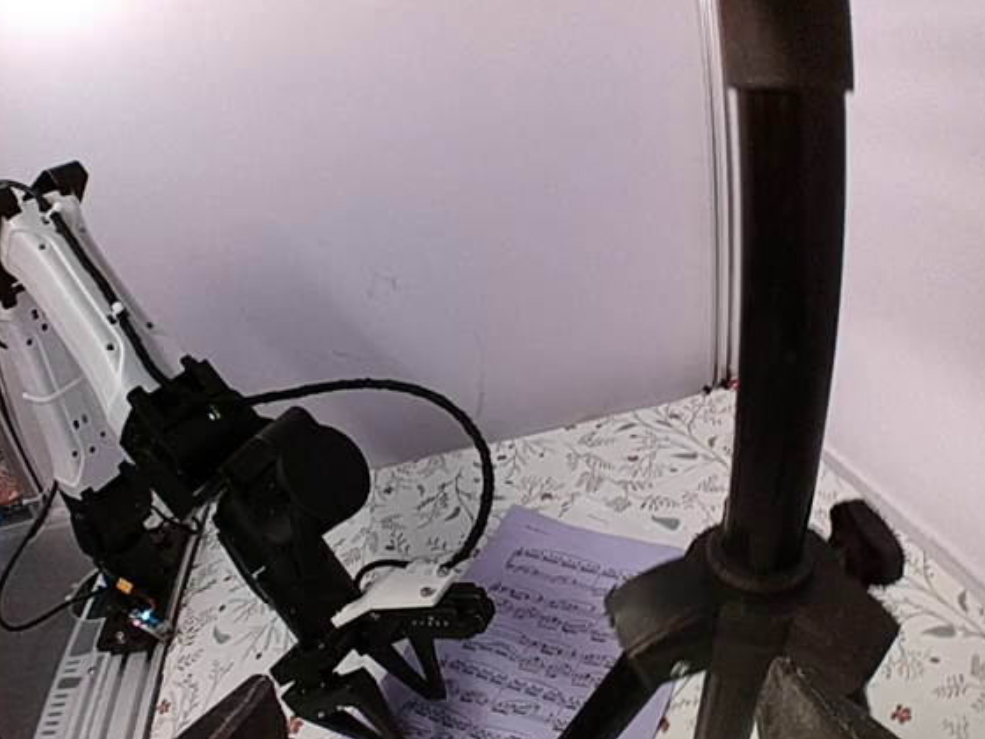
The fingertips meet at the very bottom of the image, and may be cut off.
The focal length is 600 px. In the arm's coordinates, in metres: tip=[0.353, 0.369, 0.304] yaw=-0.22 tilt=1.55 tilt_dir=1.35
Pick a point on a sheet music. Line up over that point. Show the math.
Sheet music: at (521, 678)
Going straight down, the gripper lands: below the picture
Offset right in the picture ≈ -0.026 m
Offset up in the picture ≈ 0.228 m
Picture right, in the arm's axes = (cos(yaw), sin(yaw)) = (cos(-0.22), sin(-0.22)) = (0.976, -0.218)
Picture up, in the arm's axes = (-sin(yaw), cos(yaw)) = (0.218, 0.976)
Move = offset right * picture right + offset up * picture up = -0.026 * (0.976, -0.218) + 0.228 * (0.218, 0.976) = (0.024, 0.228) m
Target = tip + move = (0.353, 0.369) + (0.024, 0.228) = (0.377, 0.597) m
Distance to move = sqrt(0.024^2 + 0.228^2) = 0.229 m
Lined up to begin with (within 0.02 m)? 0.229 >= 0.02, so no
